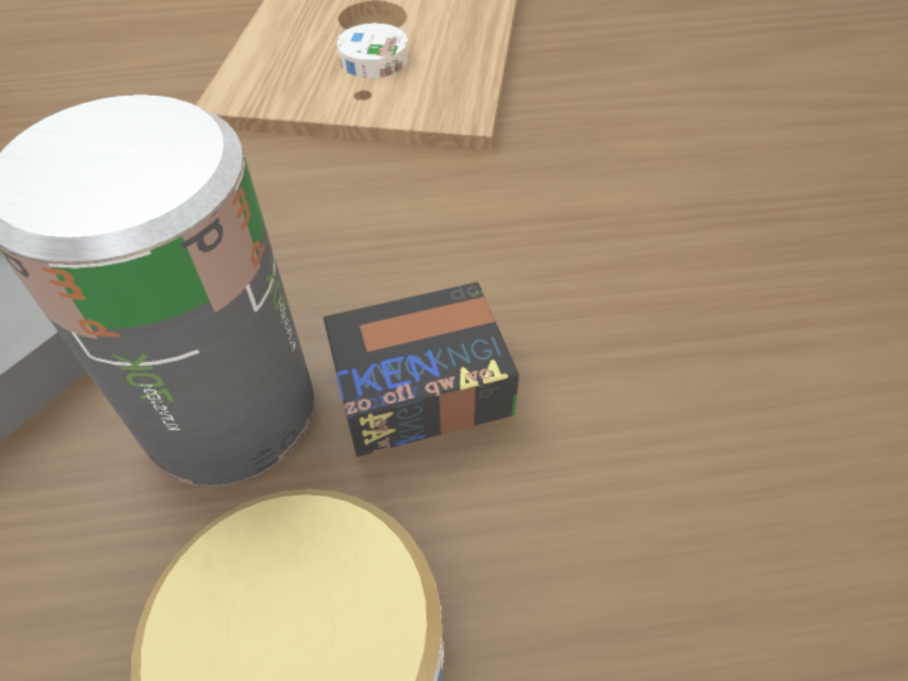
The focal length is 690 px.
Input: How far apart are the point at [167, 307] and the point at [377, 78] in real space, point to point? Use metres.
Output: 0.272 m
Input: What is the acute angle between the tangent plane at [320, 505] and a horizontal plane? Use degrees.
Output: 0 degrees
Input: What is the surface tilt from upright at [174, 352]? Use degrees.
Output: 0 degrees
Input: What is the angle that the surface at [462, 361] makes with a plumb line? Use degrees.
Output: 90 degrees
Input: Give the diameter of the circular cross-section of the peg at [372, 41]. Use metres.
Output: 0.041 m
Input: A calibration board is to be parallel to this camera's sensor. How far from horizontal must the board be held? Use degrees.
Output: 38 degrees
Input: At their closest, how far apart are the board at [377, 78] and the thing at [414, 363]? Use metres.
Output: 0.124 m
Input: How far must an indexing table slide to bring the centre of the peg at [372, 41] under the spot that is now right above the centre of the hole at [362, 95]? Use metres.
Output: 0.039 m
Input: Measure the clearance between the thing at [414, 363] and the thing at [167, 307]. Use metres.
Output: 0.010 m
